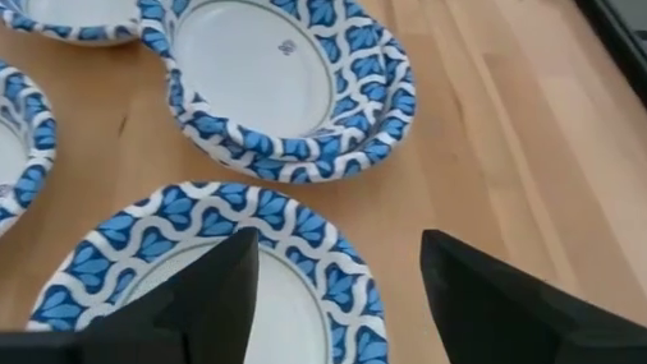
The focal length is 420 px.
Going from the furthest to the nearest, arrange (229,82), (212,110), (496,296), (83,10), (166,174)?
(83,10)
(229,82)
(166,174)
(212,110)
(496,296)

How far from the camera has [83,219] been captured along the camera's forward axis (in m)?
0.279

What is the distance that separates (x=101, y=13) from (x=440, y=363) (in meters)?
0.421

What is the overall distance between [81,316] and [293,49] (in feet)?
0.870

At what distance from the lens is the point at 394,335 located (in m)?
0.270

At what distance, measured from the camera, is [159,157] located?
12.38 inches

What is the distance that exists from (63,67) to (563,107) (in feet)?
1.526

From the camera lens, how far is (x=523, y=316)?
0.223 ft

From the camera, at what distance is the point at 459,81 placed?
412 mm

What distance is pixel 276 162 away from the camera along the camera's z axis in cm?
27.1

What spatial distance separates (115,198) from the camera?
0.291m

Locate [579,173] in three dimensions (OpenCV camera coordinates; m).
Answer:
(0.221, -0.008, 0.368)

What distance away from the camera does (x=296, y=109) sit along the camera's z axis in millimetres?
340

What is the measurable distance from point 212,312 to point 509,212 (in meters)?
0.311

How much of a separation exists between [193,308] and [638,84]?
51.7 cm

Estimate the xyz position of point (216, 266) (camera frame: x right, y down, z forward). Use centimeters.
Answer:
(-2.1, 1.7, 8.0)

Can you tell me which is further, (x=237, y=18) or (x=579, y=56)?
(x=579, y=56)

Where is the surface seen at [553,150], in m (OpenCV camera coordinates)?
(0.203, -0.028, 0.378)

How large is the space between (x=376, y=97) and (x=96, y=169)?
0.221 meters

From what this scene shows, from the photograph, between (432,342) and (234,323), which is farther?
(432,342)

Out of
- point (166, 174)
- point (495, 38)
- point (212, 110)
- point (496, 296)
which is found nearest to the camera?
point (496, 296)

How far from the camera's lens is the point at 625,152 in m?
0.390
